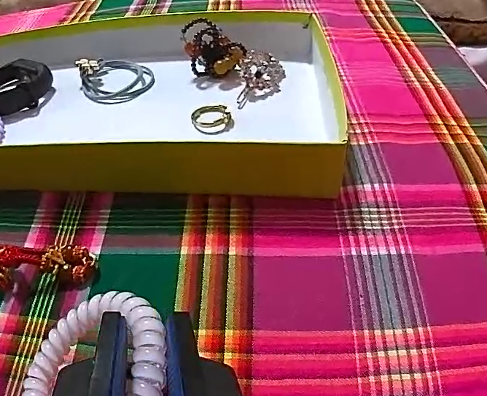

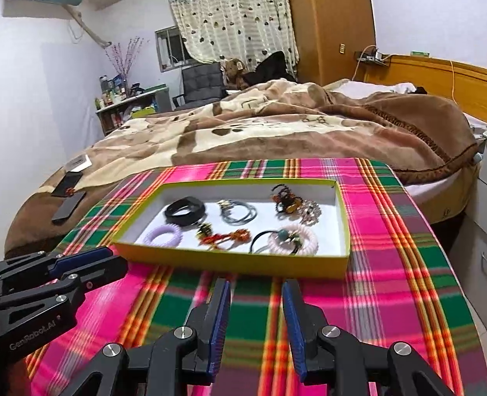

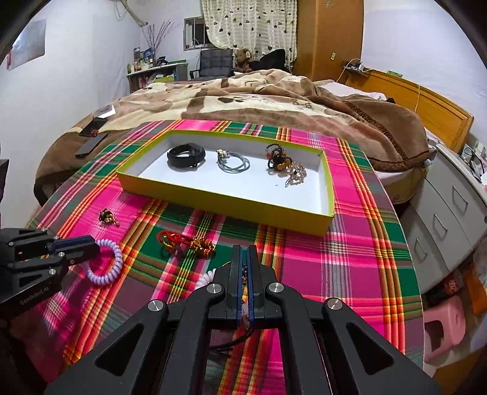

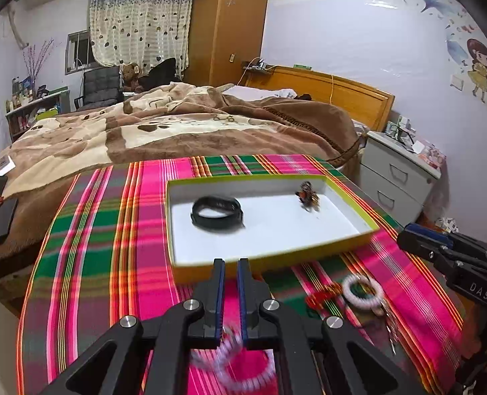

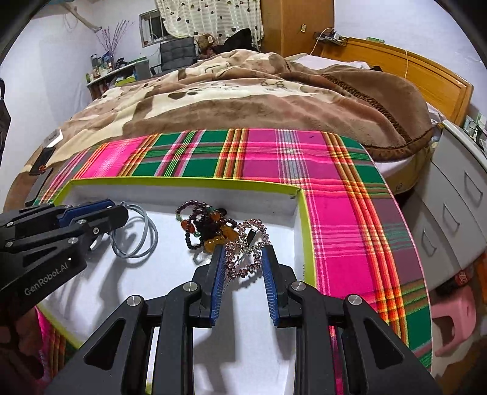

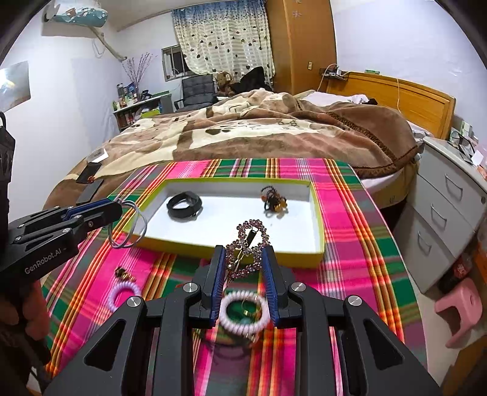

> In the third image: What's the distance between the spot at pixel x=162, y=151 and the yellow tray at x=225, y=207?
Approx. 20.0cm
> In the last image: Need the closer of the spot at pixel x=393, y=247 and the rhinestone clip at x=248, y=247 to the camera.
The rhinestone clip at x=248, y=247
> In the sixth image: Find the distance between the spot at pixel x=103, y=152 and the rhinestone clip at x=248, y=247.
Approx. 100.0cm
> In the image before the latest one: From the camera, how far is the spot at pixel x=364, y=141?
Approx. 39.2cm
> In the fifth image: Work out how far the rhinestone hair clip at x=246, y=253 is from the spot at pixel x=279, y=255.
Approx. 2.7cm
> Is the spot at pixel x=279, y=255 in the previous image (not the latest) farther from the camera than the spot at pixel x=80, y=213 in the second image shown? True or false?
False
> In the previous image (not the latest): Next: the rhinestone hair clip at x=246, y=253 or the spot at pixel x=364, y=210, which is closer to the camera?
The rhinestone hair clip at x=246, y=253
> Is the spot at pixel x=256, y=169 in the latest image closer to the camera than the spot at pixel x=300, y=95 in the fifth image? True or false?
True
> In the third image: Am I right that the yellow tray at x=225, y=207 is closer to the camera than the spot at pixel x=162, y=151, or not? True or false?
True
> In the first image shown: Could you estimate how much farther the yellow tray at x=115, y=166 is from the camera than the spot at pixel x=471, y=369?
Approx. 5.3cm
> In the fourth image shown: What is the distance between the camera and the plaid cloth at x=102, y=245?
Approx. 19.9cm
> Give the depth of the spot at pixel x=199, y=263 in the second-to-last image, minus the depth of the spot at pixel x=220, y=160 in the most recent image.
-33.5cm
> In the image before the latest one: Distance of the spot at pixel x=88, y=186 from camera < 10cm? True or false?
False
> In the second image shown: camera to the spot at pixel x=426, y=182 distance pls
Approx. 53.7cm
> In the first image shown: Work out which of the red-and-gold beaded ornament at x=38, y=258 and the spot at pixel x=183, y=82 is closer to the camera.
The red-and-gold beaded ornament at x=38, y=258
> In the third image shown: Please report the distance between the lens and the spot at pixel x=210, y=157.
Approx. 29.9cm
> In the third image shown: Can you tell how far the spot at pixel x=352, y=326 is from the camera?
Approx. 5.0cm
